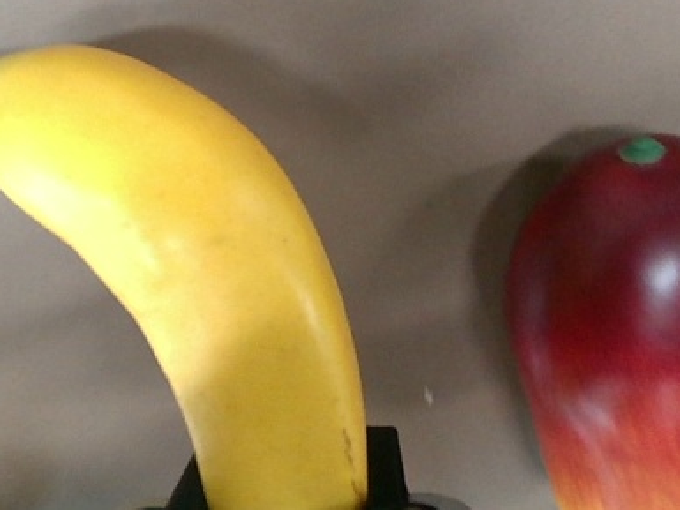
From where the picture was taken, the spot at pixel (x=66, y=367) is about 8 inches away.
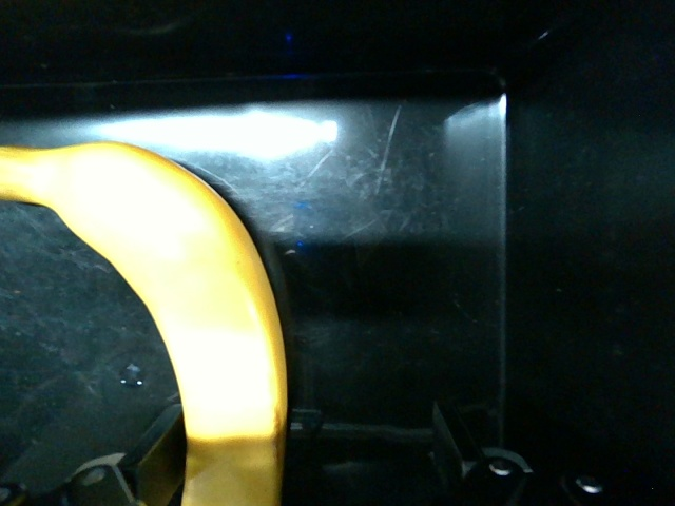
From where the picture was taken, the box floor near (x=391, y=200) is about 6 inches away.
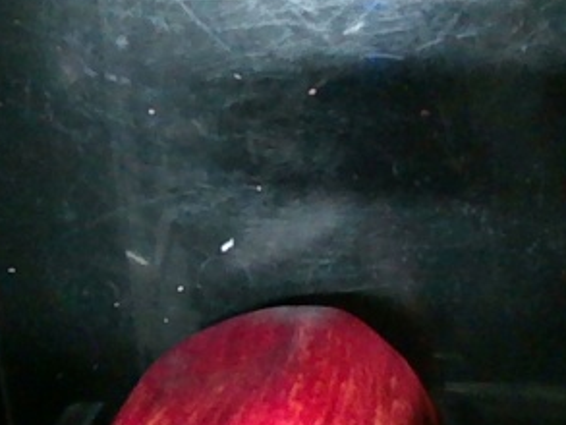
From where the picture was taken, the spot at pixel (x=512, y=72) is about 6 inches away.
